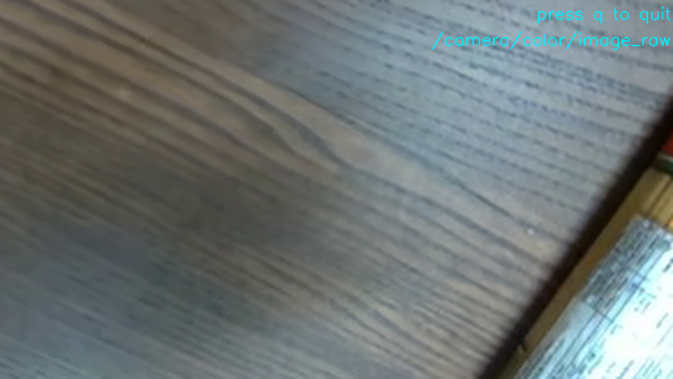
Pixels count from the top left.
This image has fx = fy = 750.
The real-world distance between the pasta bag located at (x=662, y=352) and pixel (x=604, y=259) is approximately 3.3 cm.
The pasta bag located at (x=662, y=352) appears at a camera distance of 24.0 cm.
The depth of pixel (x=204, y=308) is 25.9 cm.
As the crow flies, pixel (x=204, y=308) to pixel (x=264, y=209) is 4.1 cm.
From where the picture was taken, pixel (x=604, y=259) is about 24.9 cm away.
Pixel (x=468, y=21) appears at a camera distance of 24.8 cm.
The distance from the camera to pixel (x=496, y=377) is 26.5 cm.
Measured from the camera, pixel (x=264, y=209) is 25.4 cm away.
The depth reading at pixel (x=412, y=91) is 25.0 cm.
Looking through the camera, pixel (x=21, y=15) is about 23.5 cm away.
